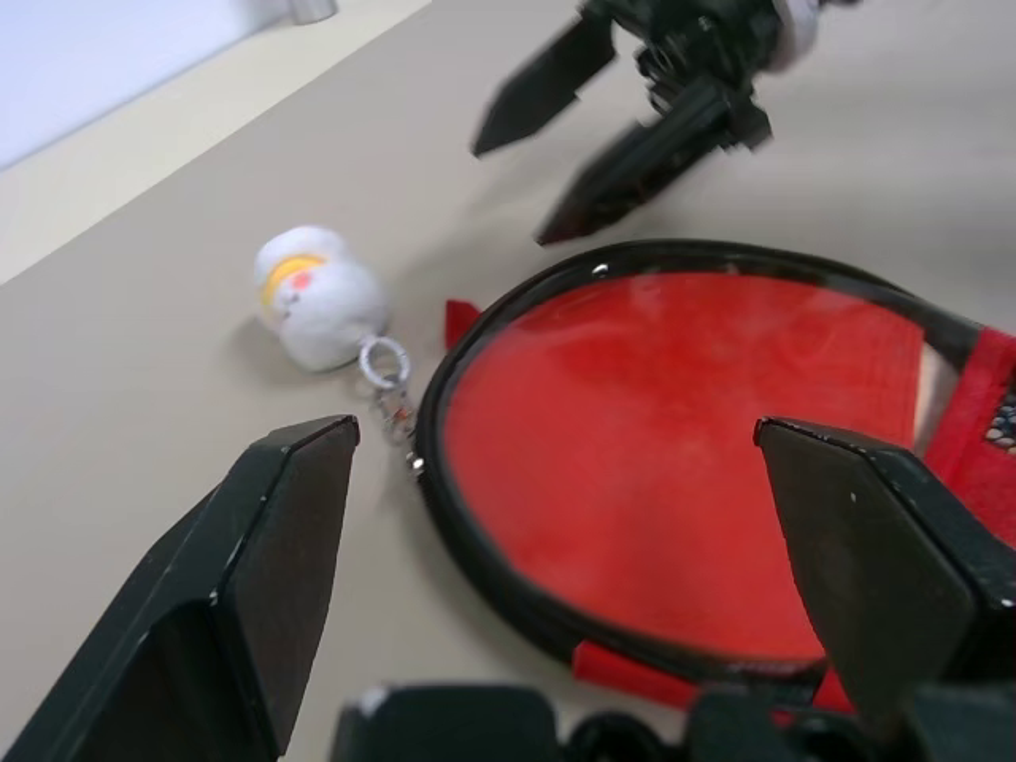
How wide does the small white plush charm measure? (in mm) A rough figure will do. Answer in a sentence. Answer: That'd be about 44 millimetres.
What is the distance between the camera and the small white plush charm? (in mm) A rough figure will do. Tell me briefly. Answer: Close to 243 millimetres.
